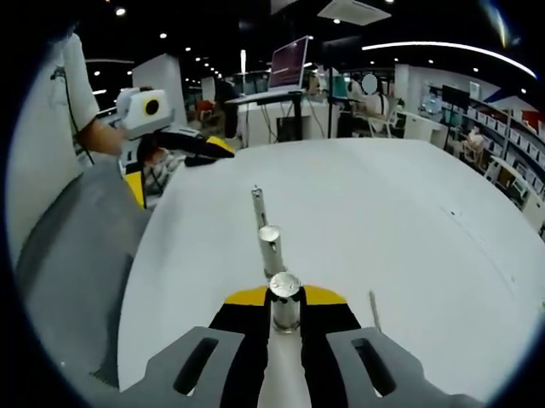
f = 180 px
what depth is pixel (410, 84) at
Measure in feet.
About 10.8 ft
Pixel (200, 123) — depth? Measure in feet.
About 13.5 ft
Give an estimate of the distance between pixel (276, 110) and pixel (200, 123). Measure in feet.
About 10.9 ft
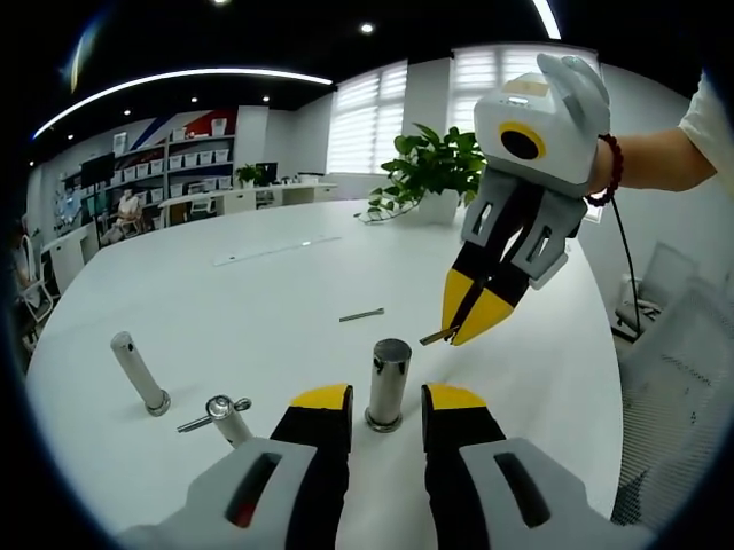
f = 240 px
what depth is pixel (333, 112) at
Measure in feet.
About 12.0 ft
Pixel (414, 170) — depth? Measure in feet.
About 2.4 ft
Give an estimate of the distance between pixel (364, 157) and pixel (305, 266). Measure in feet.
About 11.7 ft
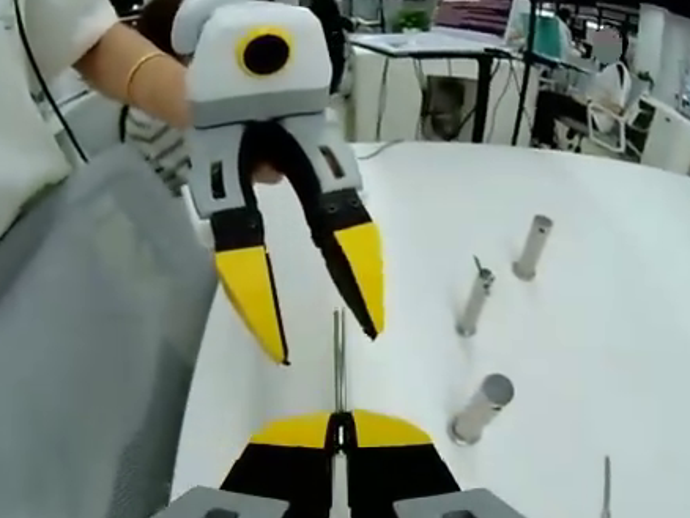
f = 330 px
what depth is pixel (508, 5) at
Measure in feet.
About 1.5 ft
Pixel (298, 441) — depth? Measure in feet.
About 0.3 ft
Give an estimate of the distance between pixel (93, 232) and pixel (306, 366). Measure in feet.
About 0.7 ft
